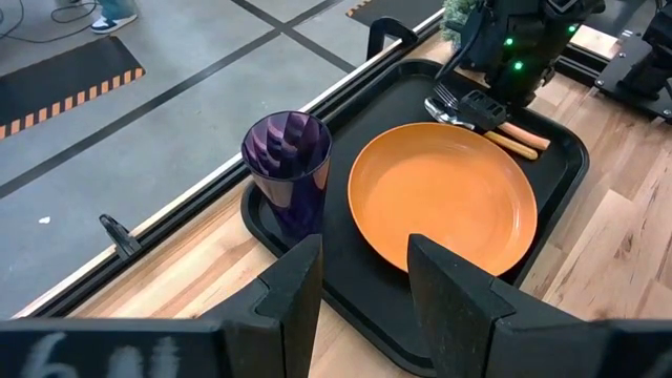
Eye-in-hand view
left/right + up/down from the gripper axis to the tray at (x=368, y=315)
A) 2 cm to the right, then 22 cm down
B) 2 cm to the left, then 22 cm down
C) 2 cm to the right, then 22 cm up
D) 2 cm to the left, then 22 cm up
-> A) 2 cm to the right, then 22 cm down
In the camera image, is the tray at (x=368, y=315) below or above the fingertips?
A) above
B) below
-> B) below
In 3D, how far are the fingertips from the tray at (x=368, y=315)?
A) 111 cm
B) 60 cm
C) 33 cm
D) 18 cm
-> C) 33 cm
